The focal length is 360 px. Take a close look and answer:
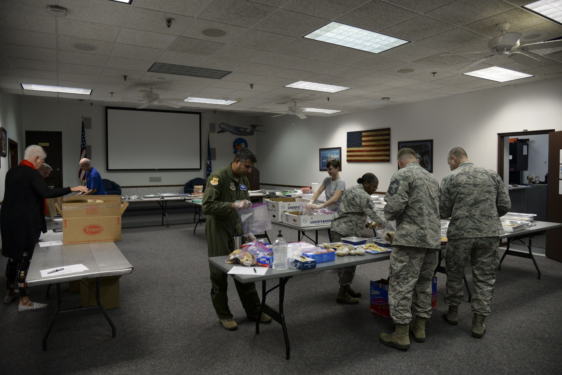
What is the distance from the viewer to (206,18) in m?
3.68

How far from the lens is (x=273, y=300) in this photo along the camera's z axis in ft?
12.6

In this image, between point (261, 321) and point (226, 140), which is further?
point (226, 140)

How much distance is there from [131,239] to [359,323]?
5.28 metres

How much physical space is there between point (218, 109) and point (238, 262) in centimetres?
868

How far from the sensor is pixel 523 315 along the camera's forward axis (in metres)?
3.48

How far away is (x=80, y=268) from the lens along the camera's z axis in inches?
103

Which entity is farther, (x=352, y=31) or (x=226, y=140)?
(x=226, y=140)

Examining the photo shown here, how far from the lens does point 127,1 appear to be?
3314 millimetres

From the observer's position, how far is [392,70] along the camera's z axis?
5578 millimetres

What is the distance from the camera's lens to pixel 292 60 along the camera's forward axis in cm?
510

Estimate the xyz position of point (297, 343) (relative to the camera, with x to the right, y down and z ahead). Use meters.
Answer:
(0.13, 1.25, 2.91)

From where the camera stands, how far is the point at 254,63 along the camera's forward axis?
524 cm

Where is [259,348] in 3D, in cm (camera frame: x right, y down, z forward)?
(-17, 126, 283)

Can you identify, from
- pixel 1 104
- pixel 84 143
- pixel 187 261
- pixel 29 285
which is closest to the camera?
pixel 29 285

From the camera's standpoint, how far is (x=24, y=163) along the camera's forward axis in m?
3.49

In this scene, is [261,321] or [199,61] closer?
[261,321]

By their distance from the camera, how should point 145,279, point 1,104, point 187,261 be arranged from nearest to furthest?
point 145,279
point 187,261
point 1,104

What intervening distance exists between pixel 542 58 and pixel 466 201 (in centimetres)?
319

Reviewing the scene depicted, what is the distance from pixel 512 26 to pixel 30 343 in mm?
5460

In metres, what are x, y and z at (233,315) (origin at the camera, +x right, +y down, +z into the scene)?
(-0.45, 1.21, 3.43)

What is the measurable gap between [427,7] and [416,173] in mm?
1699

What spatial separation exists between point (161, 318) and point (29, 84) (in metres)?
5.76
